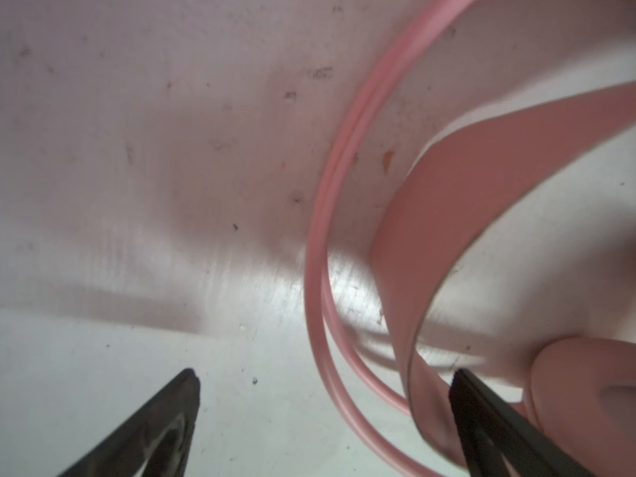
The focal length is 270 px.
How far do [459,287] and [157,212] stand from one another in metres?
0.13

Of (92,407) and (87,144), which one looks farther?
(92,407)

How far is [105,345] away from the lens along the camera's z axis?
10.9 cm

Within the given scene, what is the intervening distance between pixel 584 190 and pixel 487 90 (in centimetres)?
6.6

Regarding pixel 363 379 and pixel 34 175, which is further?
pixel 363 379

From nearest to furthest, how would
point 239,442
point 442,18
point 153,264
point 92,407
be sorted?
1. point 442,18
2. point 153,264
3. point 92,407
4. point 239,442

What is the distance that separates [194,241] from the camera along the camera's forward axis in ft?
0.32

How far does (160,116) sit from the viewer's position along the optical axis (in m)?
0.08

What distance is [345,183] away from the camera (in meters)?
0.10

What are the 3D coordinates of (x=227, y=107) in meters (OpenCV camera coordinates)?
(-0.028, -0.038, 0.083)

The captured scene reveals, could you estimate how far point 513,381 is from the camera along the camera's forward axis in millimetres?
156

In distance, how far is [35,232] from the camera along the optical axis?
0.09 m

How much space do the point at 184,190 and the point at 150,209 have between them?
0.044 feet

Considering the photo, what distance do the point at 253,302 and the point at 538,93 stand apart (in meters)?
0.13

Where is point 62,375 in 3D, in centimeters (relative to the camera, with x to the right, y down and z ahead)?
(-10.4, 5.2, 11.1)

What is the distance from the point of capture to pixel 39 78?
0.07 m

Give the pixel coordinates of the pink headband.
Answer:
(416,231)

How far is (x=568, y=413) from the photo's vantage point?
0.11 m
